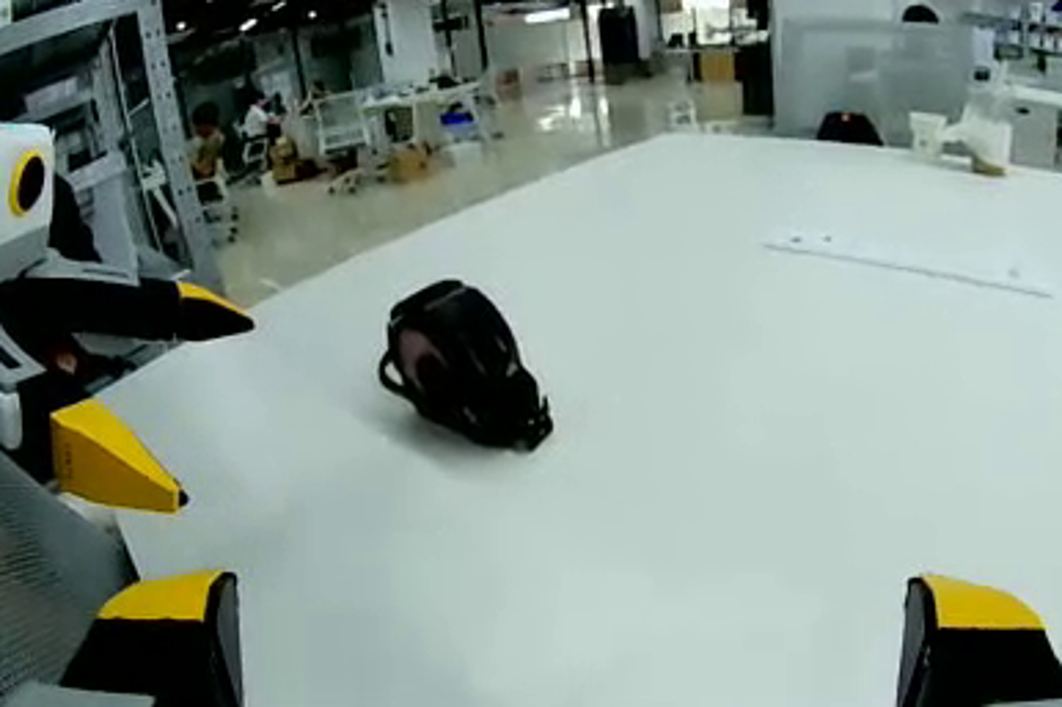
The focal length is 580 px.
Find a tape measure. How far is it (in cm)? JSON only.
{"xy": [463, 364], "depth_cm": 31.2}
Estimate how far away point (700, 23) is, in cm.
523.1
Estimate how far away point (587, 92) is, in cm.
511.3
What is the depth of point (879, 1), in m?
4.441
